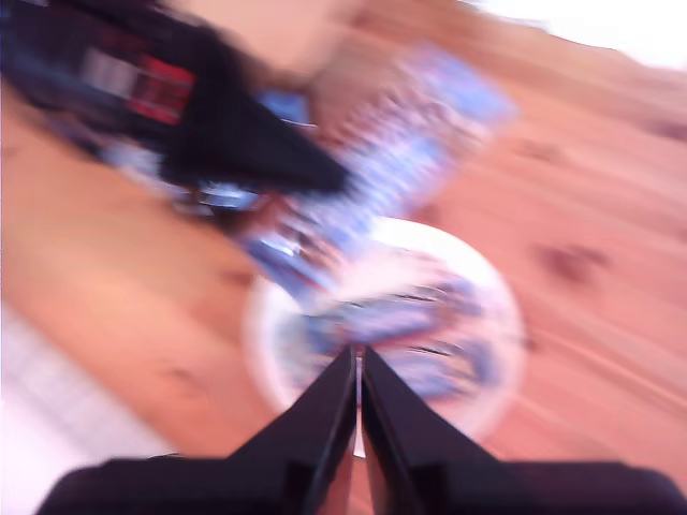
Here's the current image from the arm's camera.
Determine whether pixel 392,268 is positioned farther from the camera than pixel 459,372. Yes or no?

yes

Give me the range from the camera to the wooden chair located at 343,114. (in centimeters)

not in this picture

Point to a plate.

268,322

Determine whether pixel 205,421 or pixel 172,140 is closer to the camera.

pixel 172,140

